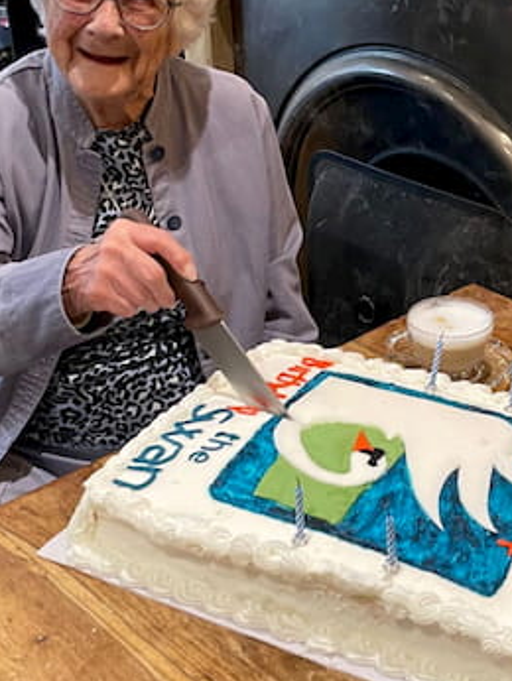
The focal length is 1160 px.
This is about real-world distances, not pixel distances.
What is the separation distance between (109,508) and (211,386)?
200 millimetres

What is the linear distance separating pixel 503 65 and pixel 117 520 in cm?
111

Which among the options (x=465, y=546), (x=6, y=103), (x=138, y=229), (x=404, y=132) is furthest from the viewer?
(x=404, y=132)

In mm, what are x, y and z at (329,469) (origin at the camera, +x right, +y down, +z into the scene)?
(66, 114, 1029)

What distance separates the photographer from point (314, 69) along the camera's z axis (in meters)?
2.18

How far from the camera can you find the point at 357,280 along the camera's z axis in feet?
7.40

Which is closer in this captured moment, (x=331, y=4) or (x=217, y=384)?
(x=217, y=384)

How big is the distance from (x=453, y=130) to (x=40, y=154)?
0.80 m

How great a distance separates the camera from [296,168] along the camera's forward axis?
2.32m

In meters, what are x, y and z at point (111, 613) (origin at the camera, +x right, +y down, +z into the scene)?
(-0.12, 0.23, 1.01)

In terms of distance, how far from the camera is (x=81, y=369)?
1.44 m

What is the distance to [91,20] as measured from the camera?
1380 mm

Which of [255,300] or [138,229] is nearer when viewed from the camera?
[138,229]

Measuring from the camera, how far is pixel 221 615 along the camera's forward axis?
0.99 metres

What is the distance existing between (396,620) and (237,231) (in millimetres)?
721

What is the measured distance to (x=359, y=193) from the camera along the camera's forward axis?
2.18m

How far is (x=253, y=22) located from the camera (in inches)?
90.5

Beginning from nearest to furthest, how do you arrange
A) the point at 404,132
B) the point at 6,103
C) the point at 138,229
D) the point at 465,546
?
the point at 465,546 → the point at 138,229 → the point at 6,103 → the point at 404,132

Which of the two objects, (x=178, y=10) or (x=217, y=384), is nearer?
(x=217, y=384)

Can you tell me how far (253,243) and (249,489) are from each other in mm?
568

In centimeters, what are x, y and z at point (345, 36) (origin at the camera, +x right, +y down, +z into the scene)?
(16, -55, 209)

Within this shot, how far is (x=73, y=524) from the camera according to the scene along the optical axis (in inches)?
42.7

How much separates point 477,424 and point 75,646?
0.40 meters
